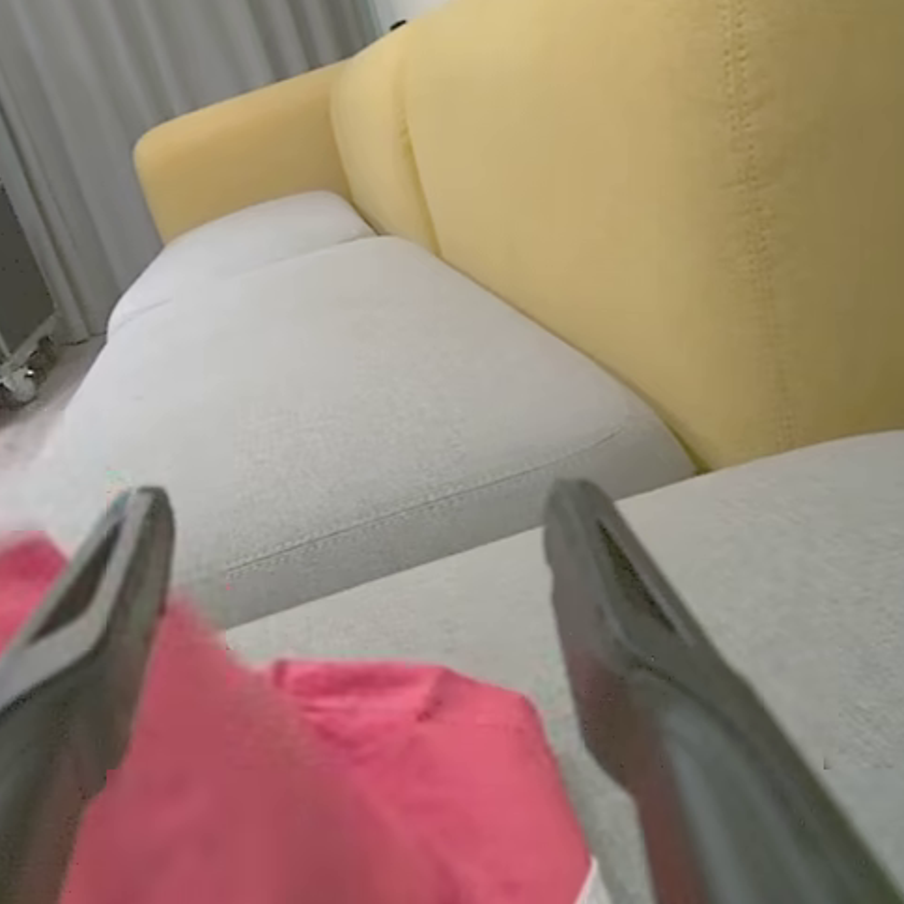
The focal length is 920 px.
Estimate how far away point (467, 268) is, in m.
1.350
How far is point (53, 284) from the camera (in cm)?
351.6
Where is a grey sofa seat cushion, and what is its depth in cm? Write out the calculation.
Position in the image: (350, 406)
Opposite edges: (30, 517), (561, 344)
Size in the image = sqrt((561 - 30)^2 + (517 - 344)^2) = 558 px
True size ≈ 45.4 cm
Distance from the camera = focal length * true size / size in the image = 920 * 45.4 / 558 = 74.9 cm
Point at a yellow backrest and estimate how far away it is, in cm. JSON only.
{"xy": [798, 111], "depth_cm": 49.9}
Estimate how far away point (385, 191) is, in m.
1.863
